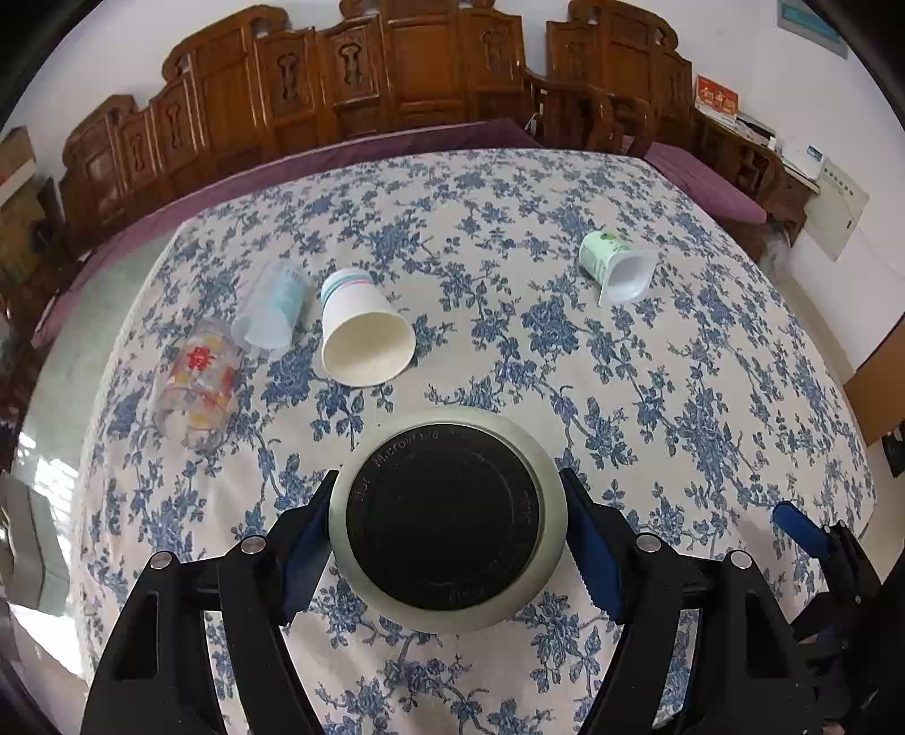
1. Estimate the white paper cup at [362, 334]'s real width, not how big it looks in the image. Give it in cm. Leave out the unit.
6.6
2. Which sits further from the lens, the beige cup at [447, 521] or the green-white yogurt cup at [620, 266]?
green-white yogurt cup
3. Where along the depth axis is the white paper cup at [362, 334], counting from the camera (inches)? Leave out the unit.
9.4
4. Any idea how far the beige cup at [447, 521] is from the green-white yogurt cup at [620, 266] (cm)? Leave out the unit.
29.1
